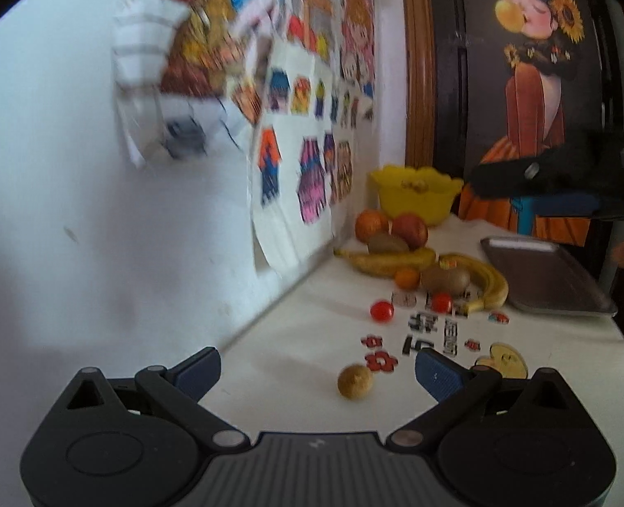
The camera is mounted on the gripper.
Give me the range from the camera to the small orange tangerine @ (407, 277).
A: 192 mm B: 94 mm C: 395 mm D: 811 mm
C
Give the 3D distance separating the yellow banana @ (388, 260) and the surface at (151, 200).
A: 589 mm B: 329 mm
B
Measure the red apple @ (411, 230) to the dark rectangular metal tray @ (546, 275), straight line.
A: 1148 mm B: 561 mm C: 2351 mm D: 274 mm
D
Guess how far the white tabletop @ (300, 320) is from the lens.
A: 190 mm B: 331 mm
B
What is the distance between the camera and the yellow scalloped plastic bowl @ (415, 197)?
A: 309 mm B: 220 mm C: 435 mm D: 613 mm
D
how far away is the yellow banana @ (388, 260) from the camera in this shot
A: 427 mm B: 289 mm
A
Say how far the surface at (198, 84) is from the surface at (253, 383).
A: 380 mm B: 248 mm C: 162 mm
B
